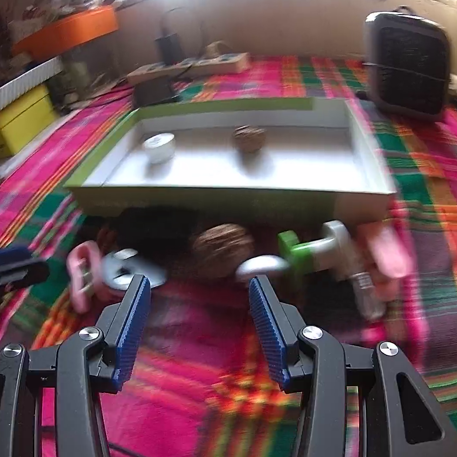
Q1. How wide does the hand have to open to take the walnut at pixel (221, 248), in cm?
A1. 3.3 centimetres.

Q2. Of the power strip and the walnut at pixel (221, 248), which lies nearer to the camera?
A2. The walnut.

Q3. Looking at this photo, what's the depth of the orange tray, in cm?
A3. 44.8 centimetres.

